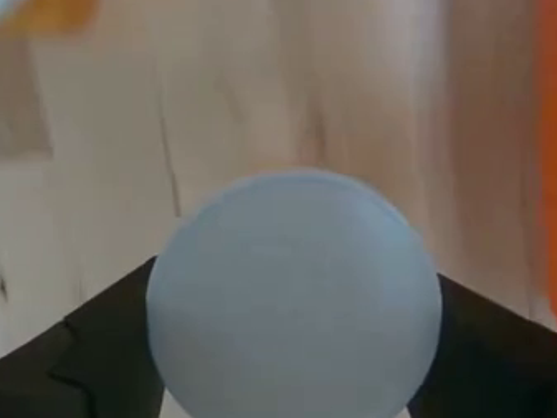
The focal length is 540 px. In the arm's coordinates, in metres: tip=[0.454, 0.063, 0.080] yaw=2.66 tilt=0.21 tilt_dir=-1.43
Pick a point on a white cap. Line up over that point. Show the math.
White cap: at (293, 213)
Where the gripper would land: (278, 273)
Error right in the picture: about 0.003 m
Error up in the picture: about 0.021 m
Picture right, in the arm's axes = (cos(yaw), sin(yaw)) = (cos(2.66), sin(2.66)) = (-0.886, 0.463)
Picture up, in the arm's axes = (-sin(yaw), cos(yaw)) = (-0.463, -0.886)
Move = error right * picture right + error up * picture up = 0.003 * (-0.886, 0.463) + 0.021 * (-0.463, -0.886) = (-0.012, -0.017) m
New position = tip + move = (0.454, 0.063) + (-0.012, -0.017) = (0.442, 0.046) m
Distance to move = sqrt((-0.012)^2 + (-0.017)^2) = 0.021 m
Lined up already (within 0.02 m)? 0.021 >= 0.02, so no
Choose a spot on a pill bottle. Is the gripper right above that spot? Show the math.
Pill bottle: at (293, 308)
Where the gripper would land: (278, 273)
Error right in the picture: about 0.003 m
Error up in the picture: about 0.007 m (measured parallel to the ground, though from here the point appears below the landing spot)
Picture right, in the arm's axes = (cos(yaw), sin(yaw)) = (cos(2.66), sin(2.66)) = (-0.886, 0.463)
Picture up, in the arm's axes = (-sin(yaw), cos(yaw)) = (-0.463, -0.886)
Move = error right * picture right + error up * picture up = 0.003 * (-0.886, 0.463) + 0.007 * (-0.463, -0.886) = (-0.006, -0.005) m
New position = tip + move = (0.454, 0.063) + (-0.006, -0.005) = (0.448, 0.058) m
Distance to move = sqrt((-0.006)^2 + (-0.005)^2) = 0.008 m
Lined up (within 0.02 m)? 0.008 < 0.02, so yes
